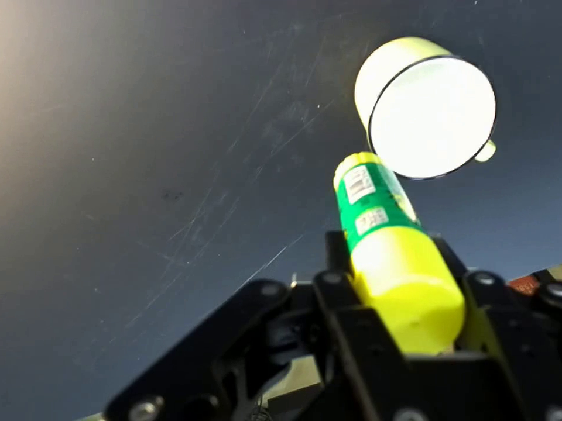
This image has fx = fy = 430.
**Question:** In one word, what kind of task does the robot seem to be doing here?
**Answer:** Grasping

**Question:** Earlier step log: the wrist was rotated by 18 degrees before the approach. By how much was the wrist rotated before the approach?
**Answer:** The wrist was rotated by 18 degrees.

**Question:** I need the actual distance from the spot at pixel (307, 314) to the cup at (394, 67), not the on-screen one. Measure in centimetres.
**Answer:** approximately 23.2 cm

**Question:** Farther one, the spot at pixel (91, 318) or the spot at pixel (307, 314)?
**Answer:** the spot at pixel (91, 318)

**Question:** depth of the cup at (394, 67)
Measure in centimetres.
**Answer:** approximately 29.7 cm

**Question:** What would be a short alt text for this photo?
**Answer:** Gripper with yellow-and-green cylinder near white cup

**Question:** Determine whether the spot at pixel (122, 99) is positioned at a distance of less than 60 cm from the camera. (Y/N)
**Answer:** Y

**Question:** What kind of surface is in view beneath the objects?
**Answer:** A dark, scratched flat surface

